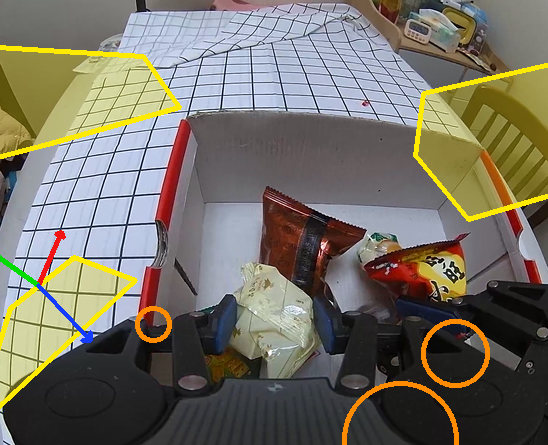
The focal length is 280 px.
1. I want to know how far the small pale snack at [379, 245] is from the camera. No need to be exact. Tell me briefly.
I'd say 8 in.
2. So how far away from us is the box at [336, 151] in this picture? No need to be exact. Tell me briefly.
It's about 9 in away.
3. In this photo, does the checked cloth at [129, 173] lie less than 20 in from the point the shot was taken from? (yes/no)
yes
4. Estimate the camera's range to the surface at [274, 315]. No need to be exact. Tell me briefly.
It's roughly 5 in from the lens.
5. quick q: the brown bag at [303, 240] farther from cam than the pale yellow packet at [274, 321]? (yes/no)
yes
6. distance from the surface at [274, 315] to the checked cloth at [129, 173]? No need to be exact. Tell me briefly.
~10 in
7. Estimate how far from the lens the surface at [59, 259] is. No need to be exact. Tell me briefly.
That's 9 in.
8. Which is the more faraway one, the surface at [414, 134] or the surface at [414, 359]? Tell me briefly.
The surface at [414, 134] is the more distant one.
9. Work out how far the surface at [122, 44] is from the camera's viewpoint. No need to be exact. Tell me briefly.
Depth: 20 in.
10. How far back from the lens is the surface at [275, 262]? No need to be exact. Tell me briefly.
Roughly 8 in.
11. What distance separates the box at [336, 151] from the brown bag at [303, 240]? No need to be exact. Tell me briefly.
~4 in
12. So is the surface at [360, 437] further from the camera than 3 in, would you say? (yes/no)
no
